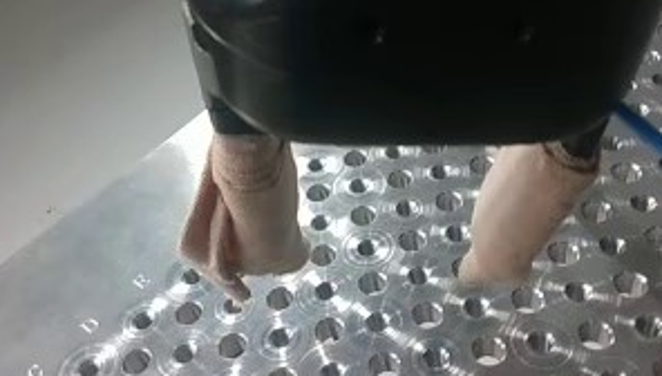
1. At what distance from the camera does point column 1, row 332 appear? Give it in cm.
21.4cm
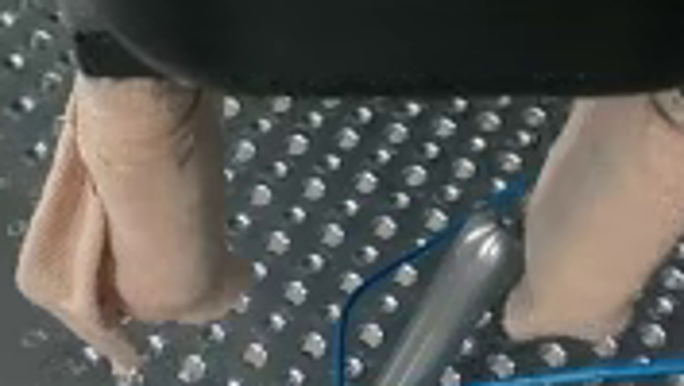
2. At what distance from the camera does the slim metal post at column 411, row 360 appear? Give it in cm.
24.4cm
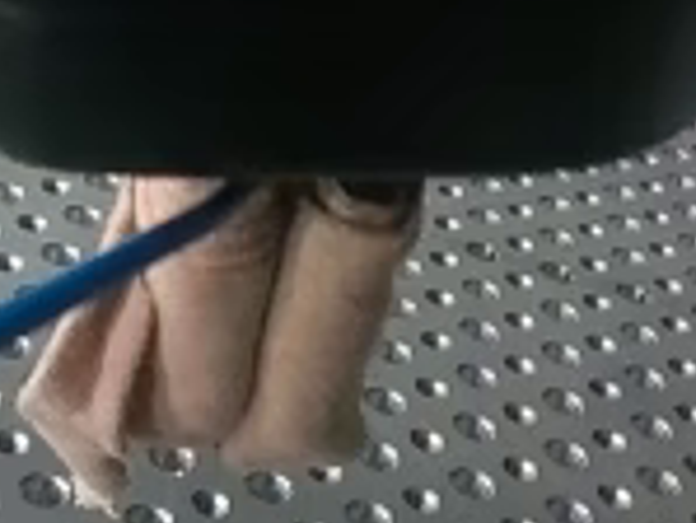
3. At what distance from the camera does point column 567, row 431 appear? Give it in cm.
31.9cm
